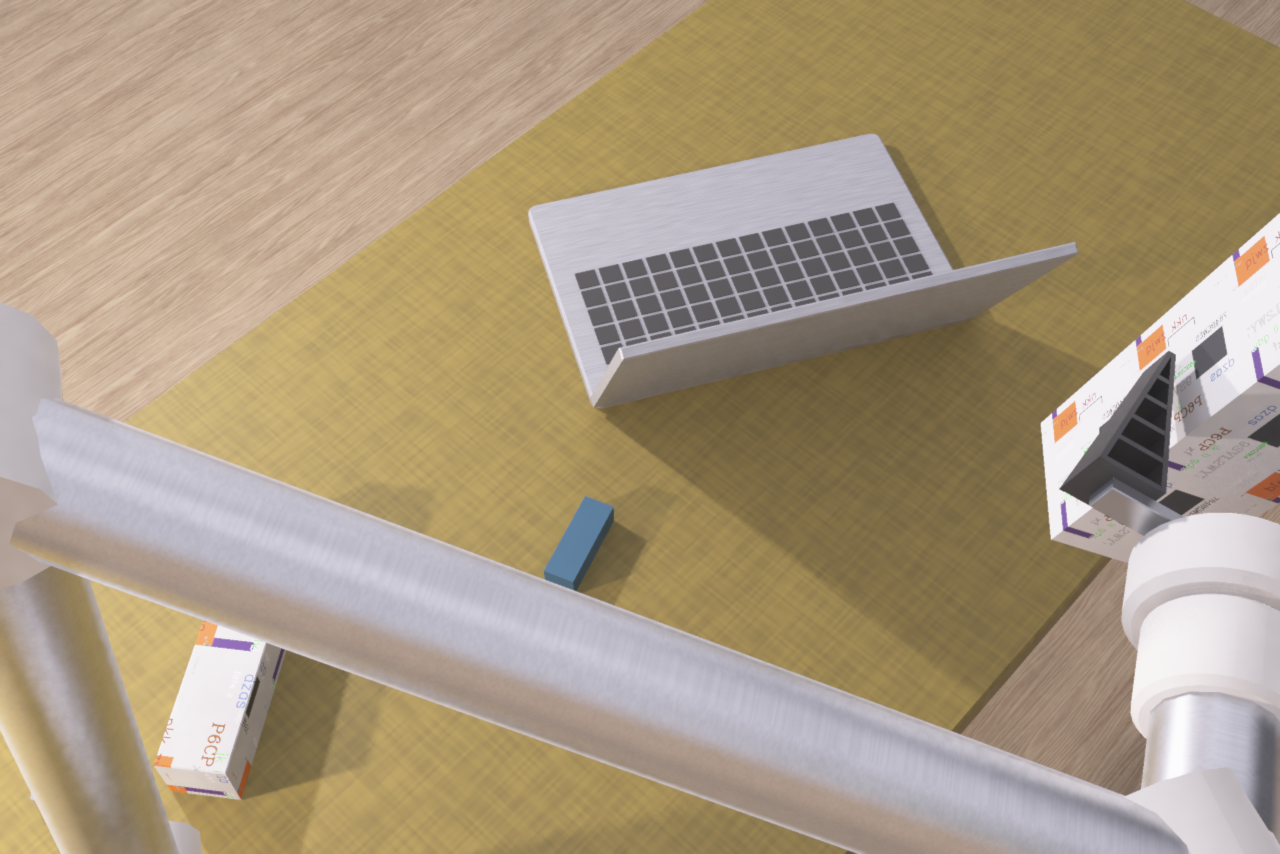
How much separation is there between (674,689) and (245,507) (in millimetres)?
143

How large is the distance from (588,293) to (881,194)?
25.5 cm

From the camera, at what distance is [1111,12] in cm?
133.3

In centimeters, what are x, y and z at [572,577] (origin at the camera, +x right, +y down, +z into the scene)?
(-4.5, 9.9, 97.7)

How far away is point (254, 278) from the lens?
2042 mm

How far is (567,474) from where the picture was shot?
1047 mm

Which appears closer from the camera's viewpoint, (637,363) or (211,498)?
(211,498)

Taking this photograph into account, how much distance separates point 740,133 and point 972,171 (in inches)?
7.66

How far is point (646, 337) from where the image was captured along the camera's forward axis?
1.103 metres

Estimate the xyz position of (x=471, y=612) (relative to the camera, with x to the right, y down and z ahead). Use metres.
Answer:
(-0.052, 0.057, 0.453)

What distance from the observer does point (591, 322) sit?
3.648 ft

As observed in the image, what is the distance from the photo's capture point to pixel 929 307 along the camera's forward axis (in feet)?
3.296

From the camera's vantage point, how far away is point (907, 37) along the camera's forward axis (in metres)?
1.316

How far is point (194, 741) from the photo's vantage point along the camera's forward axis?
34.94 inches

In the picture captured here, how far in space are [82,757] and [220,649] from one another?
1.142 ft

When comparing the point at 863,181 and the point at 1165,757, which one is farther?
the point at 863,181

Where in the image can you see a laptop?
(755,266)

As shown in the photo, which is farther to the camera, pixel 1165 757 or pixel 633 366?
pixel 633 366
